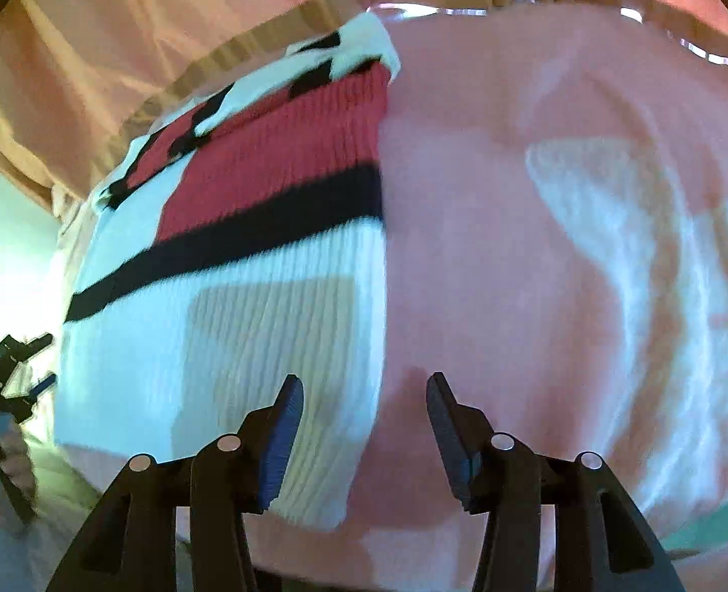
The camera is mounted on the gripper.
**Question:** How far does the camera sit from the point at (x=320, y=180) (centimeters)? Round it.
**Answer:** 18 centimeters

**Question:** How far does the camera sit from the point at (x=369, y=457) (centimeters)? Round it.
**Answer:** 12 centimeters

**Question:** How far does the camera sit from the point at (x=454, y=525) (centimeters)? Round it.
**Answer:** 10 centimeters

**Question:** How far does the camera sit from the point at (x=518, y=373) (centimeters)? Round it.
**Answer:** 12 centimeters

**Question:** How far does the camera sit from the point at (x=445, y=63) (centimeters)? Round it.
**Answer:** 23 centimeters

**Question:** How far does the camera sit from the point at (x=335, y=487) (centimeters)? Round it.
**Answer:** 12 centimeters

